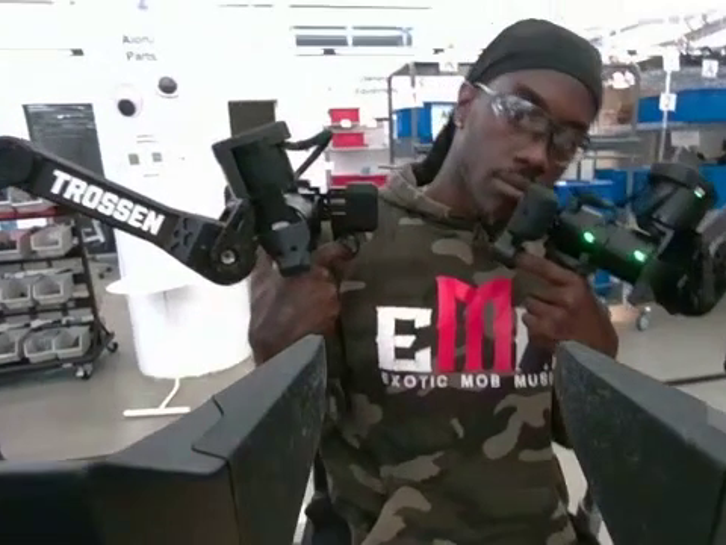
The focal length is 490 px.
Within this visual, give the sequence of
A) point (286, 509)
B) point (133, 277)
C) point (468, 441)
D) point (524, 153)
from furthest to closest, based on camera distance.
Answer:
point (133, 277) > point (468, 441) > point (524, 153) > point (286, 509)

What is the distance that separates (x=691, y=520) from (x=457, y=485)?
56.1 cm

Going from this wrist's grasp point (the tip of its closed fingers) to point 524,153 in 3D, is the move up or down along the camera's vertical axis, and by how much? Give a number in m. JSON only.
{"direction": "up", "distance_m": 0.140}

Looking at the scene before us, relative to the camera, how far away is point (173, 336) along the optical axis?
2.510 meters

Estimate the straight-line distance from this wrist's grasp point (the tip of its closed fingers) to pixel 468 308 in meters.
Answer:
0.449

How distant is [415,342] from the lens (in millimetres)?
554

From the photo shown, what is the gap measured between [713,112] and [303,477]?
11.397 feet

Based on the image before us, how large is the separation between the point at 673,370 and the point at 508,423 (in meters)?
2.449

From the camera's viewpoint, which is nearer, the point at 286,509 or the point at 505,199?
the point at 286,509

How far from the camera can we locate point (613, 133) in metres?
2.953

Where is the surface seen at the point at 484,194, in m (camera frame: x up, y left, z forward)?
(0.085, -0.133, 0.523)

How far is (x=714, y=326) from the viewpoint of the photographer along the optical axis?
3.046 metres

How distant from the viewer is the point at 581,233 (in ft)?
1.441

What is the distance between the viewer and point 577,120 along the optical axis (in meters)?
0.481

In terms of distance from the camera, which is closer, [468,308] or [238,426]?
[238,426]

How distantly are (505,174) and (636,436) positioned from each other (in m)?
0.460

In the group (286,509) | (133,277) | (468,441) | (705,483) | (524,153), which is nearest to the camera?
(705,483)

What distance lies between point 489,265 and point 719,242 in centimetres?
23.0

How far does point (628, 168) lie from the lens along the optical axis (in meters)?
3.027

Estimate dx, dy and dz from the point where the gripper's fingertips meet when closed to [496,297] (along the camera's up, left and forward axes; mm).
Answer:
(-9, -134, 438)

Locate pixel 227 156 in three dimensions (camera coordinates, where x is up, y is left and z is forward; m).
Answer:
(0.101, 0.118, 0.438)

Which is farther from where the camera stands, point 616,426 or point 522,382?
point 522,382

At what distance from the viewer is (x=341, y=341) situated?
0.588m

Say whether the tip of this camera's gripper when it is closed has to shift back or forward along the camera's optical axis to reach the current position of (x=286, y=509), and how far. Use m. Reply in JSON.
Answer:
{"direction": "back", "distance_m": 0.028}

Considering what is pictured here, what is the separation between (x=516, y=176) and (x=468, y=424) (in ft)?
0.942

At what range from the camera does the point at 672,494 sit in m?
0.064

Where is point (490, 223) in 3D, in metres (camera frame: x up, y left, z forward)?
(0.055, -0.144, 0.542)
